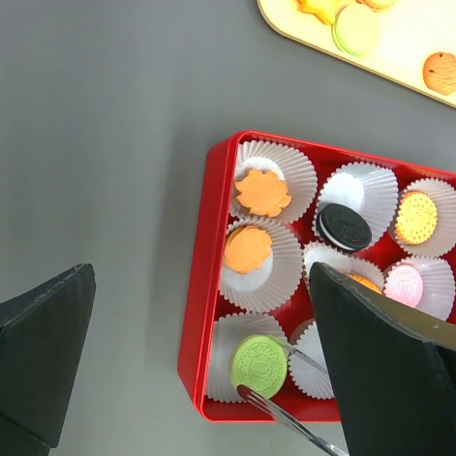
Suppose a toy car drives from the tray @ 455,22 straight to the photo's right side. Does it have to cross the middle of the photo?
No
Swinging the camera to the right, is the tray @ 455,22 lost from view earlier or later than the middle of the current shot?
Later
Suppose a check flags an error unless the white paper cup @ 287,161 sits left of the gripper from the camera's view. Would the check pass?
No
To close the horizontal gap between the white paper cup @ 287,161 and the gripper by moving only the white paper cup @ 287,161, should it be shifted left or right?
Left
